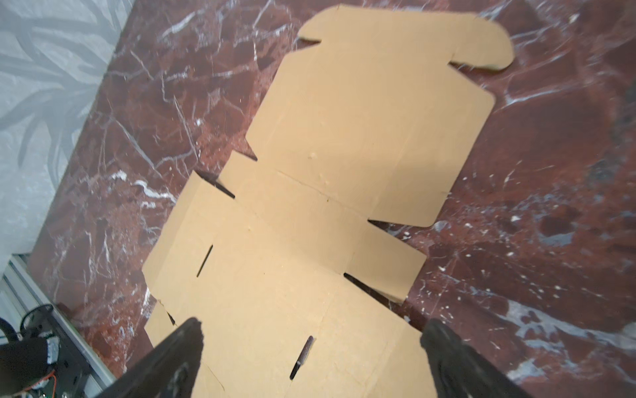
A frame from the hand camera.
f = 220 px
What forward distance along the gripper's pointing direction separates the fingertips from the box at (x=327, y=206)?
Options: 85 mm | 136 mm
Answer: 136 mm
How far does the box at (x=327, y=206) sit to either side of the jaws? Roughly is fine.
Answer: 15 mm to the right
